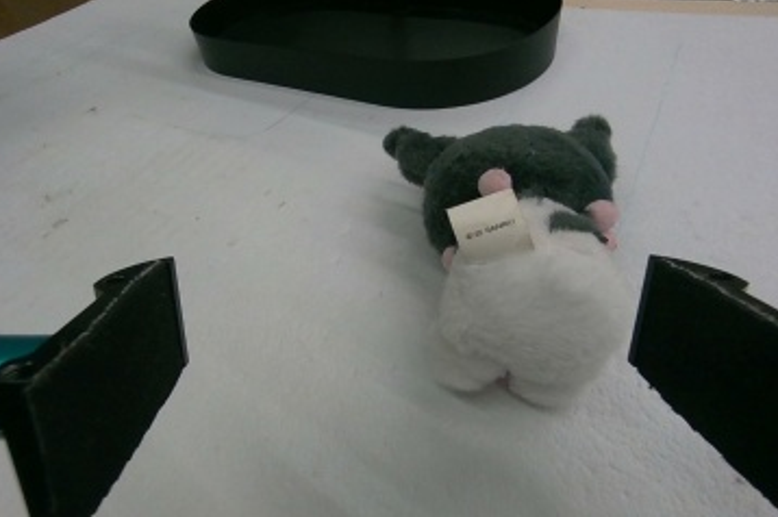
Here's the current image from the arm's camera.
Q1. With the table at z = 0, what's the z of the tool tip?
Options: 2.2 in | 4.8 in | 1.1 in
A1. 2.2 in

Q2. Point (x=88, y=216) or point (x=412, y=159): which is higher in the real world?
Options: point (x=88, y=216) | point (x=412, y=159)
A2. point (x=412, y=159)

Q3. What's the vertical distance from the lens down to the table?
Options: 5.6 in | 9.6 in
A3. 5.6 in

